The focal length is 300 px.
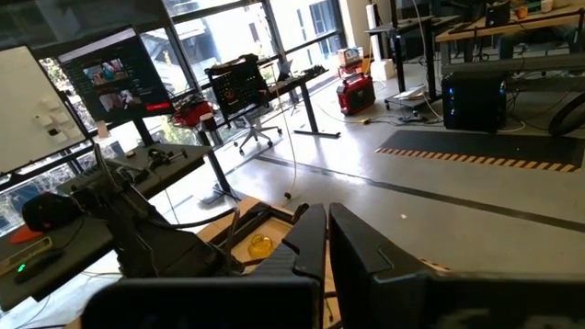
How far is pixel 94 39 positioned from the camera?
3.594ft

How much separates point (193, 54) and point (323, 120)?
1.86 m

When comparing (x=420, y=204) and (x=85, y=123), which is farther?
(x=85, y=123)

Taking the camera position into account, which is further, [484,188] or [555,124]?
[555,124]

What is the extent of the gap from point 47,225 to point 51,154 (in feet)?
6.02

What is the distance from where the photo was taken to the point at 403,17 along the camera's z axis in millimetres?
3561

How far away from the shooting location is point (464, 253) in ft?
5.38

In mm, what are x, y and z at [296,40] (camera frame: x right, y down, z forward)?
(69, -1977, 4761)

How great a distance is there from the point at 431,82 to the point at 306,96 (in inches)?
56.03

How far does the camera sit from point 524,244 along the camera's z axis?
5.138 ft

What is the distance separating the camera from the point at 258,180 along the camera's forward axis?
10.163 feet

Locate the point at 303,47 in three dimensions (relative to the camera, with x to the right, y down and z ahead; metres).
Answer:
(0.189, -1.905, 4.840)

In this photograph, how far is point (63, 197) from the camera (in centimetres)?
113.5

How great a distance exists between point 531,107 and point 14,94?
4453mm

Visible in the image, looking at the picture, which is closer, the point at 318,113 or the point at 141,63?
the point at 141,63

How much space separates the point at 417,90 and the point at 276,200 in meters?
2.19

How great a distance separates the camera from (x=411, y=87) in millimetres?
3864

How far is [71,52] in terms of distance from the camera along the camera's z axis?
3.858 feet

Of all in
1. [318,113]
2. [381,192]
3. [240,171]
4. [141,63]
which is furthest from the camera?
[318,113]

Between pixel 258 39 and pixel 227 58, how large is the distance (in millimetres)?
623

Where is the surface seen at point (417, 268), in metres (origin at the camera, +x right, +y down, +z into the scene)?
(0.025, 0.021, 0.060)

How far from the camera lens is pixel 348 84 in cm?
389.4

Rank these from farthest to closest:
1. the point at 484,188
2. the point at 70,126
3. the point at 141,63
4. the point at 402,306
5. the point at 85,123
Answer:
the point at 85,123 → the point at 70,126 → the point at 484,188 → the point at 141,63 → the point at 402,306
